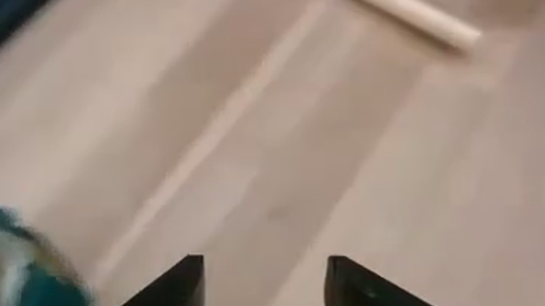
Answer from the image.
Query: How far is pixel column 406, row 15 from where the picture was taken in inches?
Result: 14.6 inches
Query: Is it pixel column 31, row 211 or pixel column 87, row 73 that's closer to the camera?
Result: pixel column 31, row 211
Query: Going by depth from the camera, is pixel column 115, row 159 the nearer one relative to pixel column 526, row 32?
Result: yes
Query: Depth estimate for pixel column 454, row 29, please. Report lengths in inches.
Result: 14.2 inches
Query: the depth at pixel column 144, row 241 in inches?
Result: 11.1 inches
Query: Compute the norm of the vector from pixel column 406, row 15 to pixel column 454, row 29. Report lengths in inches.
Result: 1.3 inches
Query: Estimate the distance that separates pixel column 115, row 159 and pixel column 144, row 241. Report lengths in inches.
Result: 2.2 inches
